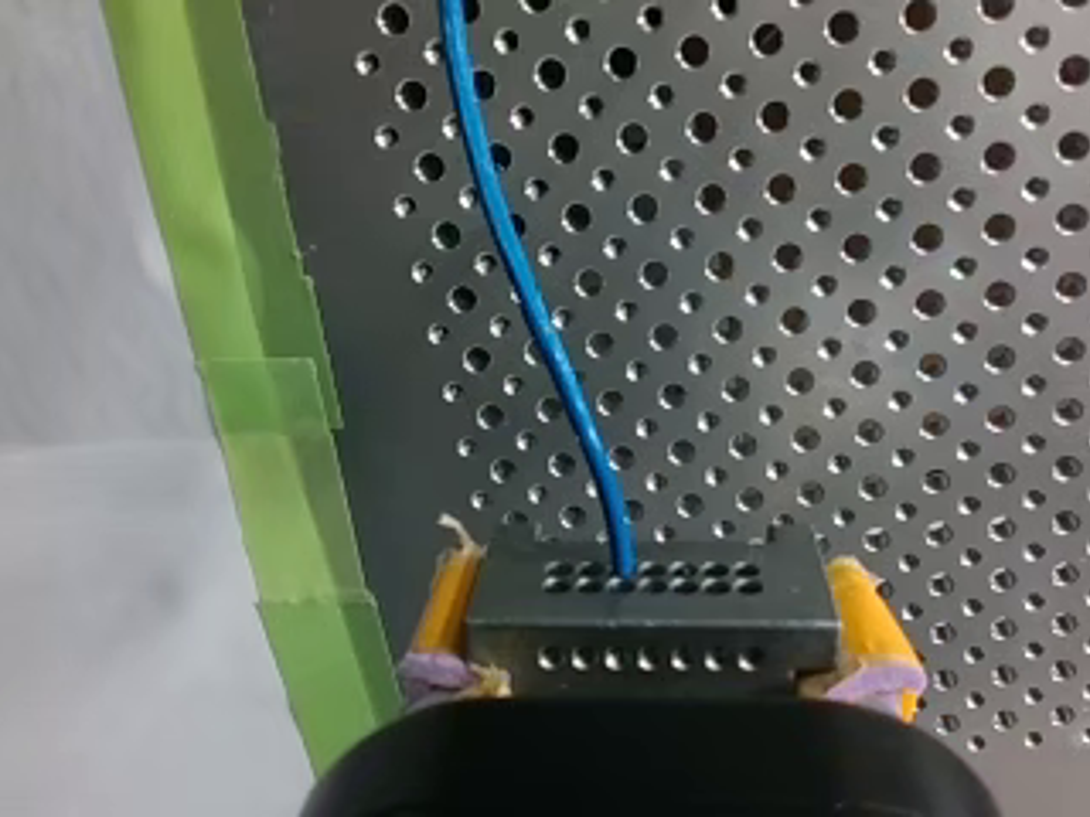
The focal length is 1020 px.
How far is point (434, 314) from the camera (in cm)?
31.6
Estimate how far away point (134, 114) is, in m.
0.291
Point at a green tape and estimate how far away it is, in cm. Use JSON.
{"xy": [182, 56], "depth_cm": 28.3}
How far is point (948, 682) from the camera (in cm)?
36.2
